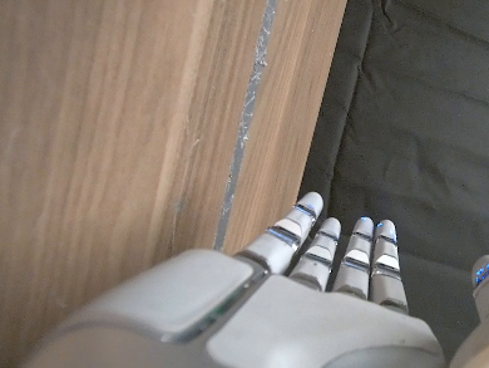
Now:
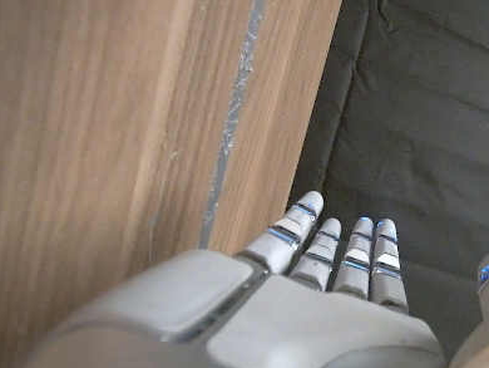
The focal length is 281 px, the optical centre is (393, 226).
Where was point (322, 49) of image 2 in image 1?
[329, 49]
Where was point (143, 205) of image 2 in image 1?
[168, 190]
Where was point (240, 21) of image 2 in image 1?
[255, 15]
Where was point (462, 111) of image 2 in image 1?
[467, 106]
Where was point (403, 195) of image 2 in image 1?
[410, 191]
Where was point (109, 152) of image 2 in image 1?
[140, 134]
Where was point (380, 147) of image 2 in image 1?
[387, 144]
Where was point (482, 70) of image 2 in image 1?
[486, 66]
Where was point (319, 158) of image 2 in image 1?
[327, 157]
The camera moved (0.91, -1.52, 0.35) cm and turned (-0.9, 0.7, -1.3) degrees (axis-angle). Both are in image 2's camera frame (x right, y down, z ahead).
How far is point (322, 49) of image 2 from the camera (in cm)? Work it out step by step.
In image 1: (329, 49)
Lens distortion: small, but non-square pixels can throw off triangulation
Depth: about 43.6 cm
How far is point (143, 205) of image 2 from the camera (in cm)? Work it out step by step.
In image 1: (168, 190)
Lens distortion: small
With the camera's turn undone = (168, 190) rotated by (0.9, -0.7, 1.3) degrees = (163, 180)
Parallax in y = 180 - 205 = -25 px
Pixels from centre = 180 - 226 = -46 px
Depth = (focal length * move down - pixels from centre * move ahead) / parallax = (281 * (-1.52) - (-46) * 0.35) / (-25) = (-427.12 - (-16.1)) / (-25) = -411.02 / (-25) = 16.4 cm
